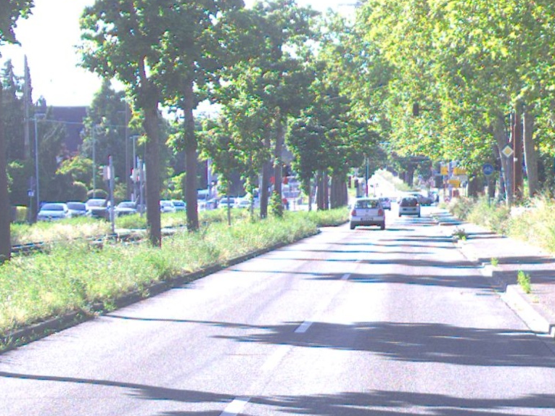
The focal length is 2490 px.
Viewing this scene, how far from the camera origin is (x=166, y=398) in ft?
59.5

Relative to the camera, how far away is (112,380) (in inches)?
772

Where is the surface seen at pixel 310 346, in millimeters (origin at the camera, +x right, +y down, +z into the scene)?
(313, 1314, 23658)

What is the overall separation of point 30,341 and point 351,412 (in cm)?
819

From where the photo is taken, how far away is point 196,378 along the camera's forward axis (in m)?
19.7

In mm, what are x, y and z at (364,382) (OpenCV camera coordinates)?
(676, 1348, 19338)

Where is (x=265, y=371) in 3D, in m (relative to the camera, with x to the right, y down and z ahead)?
(-0.10, 1.34, 20.56)

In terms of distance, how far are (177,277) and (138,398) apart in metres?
20.9

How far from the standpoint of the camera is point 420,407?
17066mm

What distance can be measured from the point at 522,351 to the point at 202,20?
95.3 ft

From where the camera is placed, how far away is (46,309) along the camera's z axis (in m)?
27.1

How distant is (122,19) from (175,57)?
197 cm

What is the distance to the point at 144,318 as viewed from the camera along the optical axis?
29.3 meters

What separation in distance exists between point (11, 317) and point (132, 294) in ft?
27.6

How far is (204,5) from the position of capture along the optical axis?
52663mm

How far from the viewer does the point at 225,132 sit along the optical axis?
63990 mm

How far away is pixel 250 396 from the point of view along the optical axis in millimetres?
18155
